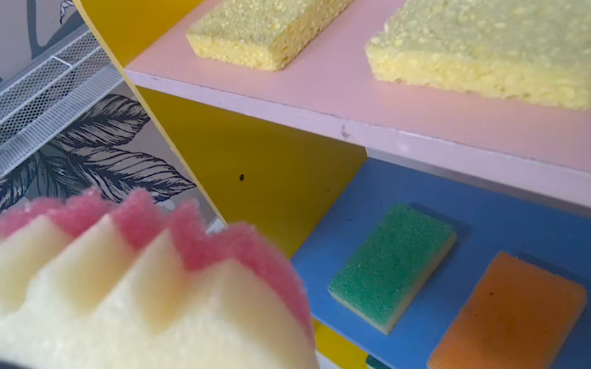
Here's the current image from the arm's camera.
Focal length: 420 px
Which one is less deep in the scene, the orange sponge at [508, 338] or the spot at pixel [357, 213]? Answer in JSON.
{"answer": "orange sponge at [508, 338]"}
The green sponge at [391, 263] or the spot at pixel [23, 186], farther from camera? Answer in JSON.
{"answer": "spot at pixel [23, 186]"}
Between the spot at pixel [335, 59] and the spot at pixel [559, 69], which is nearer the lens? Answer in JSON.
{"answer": "spot at pixel [559, 69]"}
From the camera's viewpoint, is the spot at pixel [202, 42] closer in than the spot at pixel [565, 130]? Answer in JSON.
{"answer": false}
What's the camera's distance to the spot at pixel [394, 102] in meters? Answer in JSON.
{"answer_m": 0.159}
